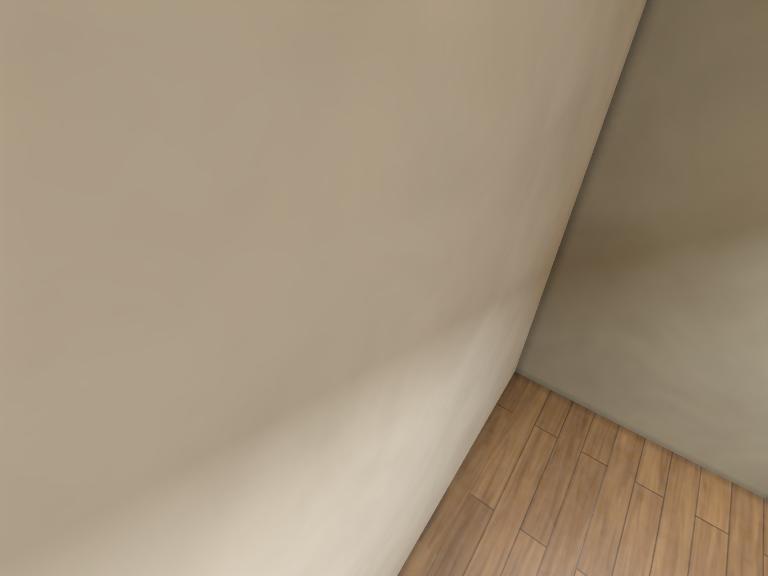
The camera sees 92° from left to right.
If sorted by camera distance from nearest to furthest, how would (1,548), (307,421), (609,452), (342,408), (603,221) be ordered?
(1,548)
(307,421)
(342,408)
(603,221)
(609,452)

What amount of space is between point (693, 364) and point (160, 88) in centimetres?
198.3

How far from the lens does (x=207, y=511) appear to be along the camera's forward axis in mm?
325

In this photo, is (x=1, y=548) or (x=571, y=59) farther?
(x=571, y=59)

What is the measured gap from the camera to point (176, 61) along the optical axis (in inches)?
6.80

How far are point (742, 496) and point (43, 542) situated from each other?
2485 millimetres

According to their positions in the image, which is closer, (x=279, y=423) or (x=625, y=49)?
(x=279, y=423)

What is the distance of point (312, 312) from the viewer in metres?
0.336

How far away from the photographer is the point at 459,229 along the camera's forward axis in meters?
0.554

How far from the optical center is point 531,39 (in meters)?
0.495

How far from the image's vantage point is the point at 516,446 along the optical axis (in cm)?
189.4

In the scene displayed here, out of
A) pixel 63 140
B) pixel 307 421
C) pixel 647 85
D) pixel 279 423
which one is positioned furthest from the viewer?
pixel 647 85

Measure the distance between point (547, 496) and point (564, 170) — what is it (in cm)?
148.0

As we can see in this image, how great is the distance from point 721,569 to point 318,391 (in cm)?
207.8

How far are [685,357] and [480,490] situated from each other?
1.053 m

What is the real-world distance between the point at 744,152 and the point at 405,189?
1282 mm

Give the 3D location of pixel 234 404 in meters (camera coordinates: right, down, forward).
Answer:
(-0.120, 0.093, 0.299)

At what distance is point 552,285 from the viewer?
173.3cm

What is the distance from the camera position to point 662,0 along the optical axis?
3.337ft

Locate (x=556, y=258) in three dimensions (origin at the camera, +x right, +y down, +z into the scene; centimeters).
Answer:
(76.0, -13.0, 164.3)

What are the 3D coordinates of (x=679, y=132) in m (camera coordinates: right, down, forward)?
(0.912, -0.480, 1.151)

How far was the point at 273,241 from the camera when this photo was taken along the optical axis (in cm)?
26.5

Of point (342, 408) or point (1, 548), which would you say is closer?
point (1, 548)
